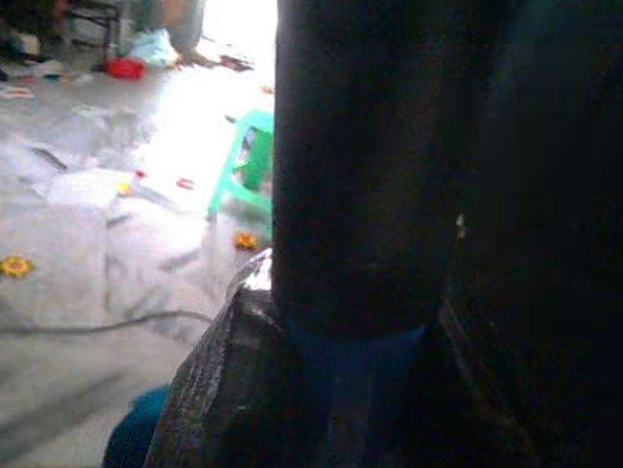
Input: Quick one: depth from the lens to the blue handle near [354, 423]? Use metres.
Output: 0.070 m or so.
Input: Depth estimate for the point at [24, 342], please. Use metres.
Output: 0.979 m.
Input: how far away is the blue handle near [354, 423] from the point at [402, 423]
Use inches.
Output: ~0.3 in
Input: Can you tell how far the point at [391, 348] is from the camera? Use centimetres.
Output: 6.5 cm or so.
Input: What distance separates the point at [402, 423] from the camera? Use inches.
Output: 2.9 in from the camera.
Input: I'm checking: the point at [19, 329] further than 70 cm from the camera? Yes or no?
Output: yes
